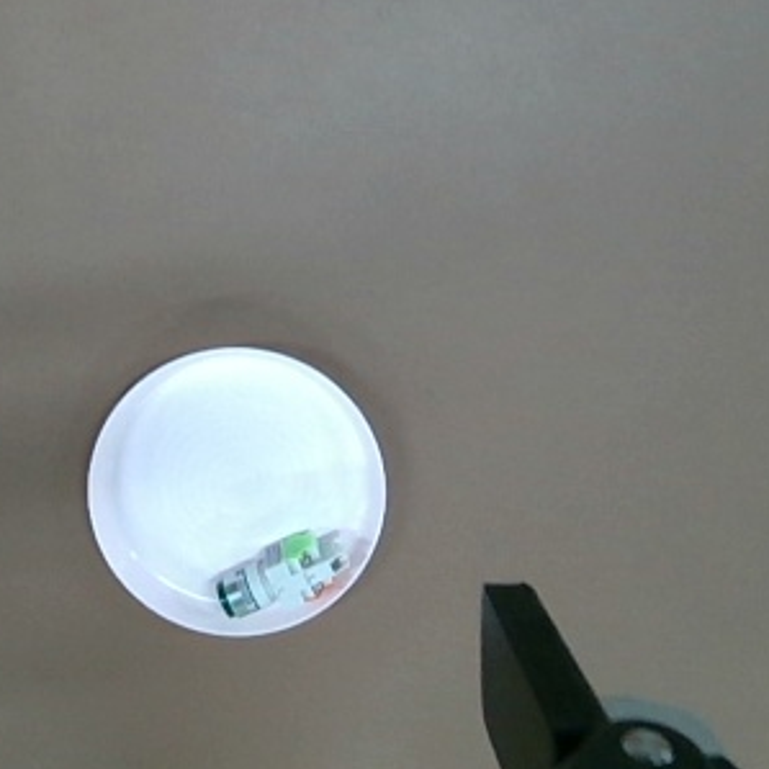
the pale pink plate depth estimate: 24.6 in
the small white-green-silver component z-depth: 23.7 in
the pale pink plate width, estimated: 7.3 in
